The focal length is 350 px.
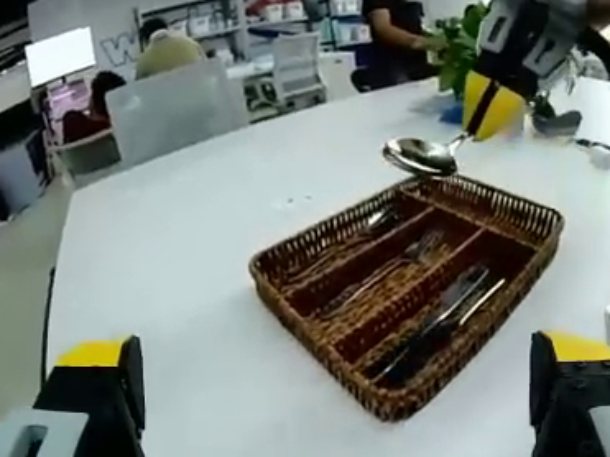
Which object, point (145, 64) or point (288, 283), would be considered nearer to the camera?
point (288, 283)

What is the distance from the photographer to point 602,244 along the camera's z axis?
0.370 m

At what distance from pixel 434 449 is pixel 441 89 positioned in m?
0.786

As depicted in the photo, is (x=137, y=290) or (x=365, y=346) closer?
(x=365, y=346)

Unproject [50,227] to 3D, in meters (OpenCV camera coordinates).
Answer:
(-2.332, 0.061, 2.555)

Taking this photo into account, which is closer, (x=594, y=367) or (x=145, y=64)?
(x=594, y=367)

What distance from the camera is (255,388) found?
32.3 cm

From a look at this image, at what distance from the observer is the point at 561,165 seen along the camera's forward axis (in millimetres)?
578

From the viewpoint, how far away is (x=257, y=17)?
14.189 feet

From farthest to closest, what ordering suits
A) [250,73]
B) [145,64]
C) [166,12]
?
[166,12] → [250,73] → [145,64]

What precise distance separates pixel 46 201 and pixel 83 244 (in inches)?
141.52

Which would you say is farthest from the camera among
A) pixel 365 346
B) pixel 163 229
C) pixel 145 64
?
pixel 145 64

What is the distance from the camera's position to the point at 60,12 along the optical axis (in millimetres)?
3310

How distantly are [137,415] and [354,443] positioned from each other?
0.760ft

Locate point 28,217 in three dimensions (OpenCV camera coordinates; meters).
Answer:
(-2.998, -0.018, 2.886)

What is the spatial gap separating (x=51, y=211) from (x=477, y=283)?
12.405 feet

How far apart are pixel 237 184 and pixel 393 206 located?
36.9 cm

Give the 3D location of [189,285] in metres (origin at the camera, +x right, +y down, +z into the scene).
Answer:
(-0.166, 0.084, 0.479)

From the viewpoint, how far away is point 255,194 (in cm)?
69.0

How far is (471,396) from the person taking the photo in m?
0.267

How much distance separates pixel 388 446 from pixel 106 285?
47.6 cm

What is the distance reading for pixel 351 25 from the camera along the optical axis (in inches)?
175.75

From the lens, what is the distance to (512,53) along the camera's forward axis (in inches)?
8.00
